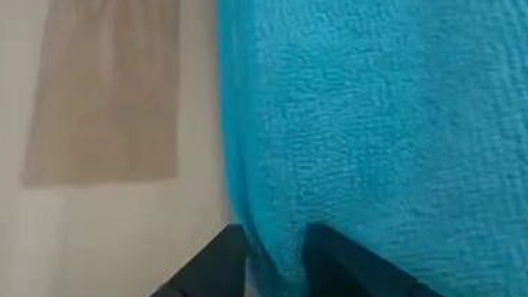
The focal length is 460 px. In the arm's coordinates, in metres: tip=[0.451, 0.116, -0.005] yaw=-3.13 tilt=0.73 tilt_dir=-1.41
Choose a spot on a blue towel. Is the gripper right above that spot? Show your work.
Blue towel: pixel (451, 111)
Where the gripper would land: (275, 240)
Gap right in the picture ≈ 0.045 m
Gap up in the picture ≈ 0.031 m
Picture right, in the arm's axes = (cos(yaw), sin(yaw)) = (cos(-3.13), sin(-3.13)) = (-1.000, -0.012)
Picture up, in the arm's axes = (-sin(yaw), cos(yaw)) = (0.012, -1.000)
Move = gap right × picture right + gap up × picture up = 0.045 × (-1.000, -0.012) + 0.031 × (0.012, -1.000) = (-0.045, -0.032) m
Target = tip + move = (0.451, 0.116) + (-0.045, -0.032) = (0.406, 0.084) m
Length of the move = √((-0.045)² + (-0.032)²) = 0.055 m
Lined up (within 0.02 m)? 0.055 ≥ 0.02, so no
